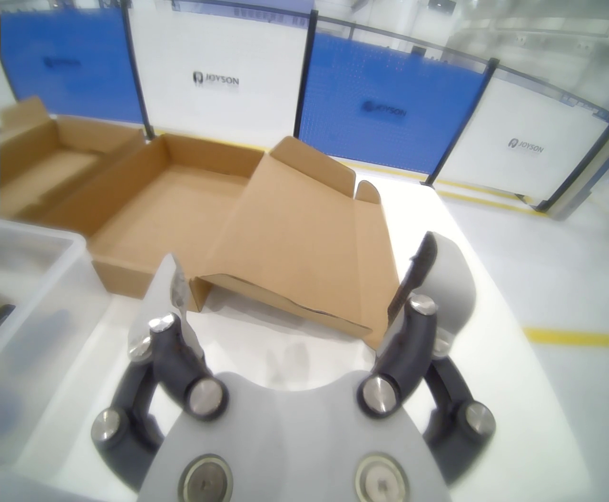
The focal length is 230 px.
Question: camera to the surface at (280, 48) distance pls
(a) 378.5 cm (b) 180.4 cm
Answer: b

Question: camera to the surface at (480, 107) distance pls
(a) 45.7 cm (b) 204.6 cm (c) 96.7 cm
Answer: b

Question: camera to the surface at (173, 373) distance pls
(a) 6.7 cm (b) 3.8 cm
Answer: a

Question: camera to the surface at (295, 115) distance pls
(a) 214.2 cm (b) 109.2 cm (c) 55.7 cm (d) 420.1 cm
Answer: a

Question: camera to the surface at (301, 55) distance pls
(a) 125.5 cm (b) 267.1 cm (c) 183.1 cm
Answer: c

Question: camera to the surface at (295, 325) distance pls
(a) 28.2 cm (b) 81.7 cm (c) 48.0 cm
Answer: a

